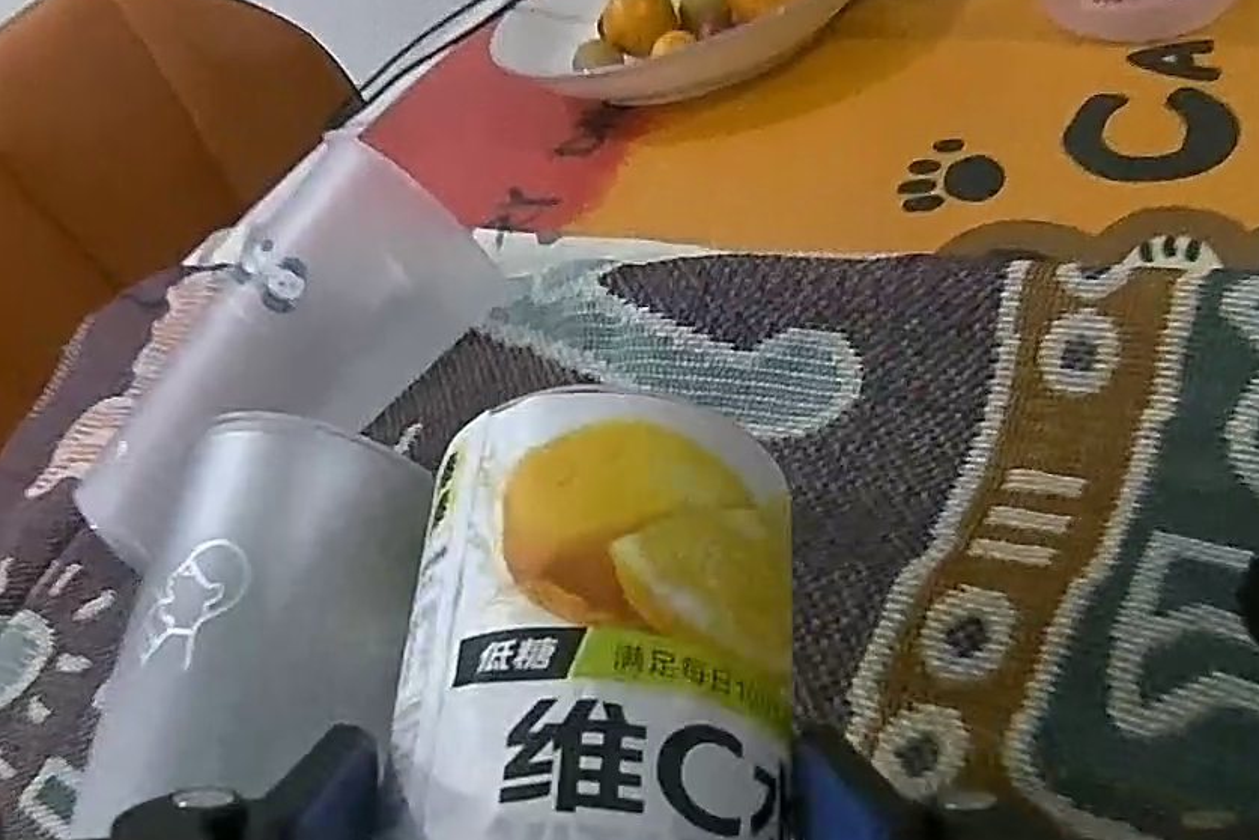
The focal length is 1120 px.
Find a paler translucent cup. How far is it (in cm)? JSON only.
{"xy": [354, 282], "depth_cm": 34.2}
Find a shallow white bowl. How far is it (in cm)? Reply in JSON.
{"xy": [537, 38], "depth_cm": 52.5}
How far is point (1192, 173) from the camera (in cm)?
32.3
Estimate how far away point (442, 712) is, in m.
0.14
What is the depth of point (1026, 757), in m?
0.21
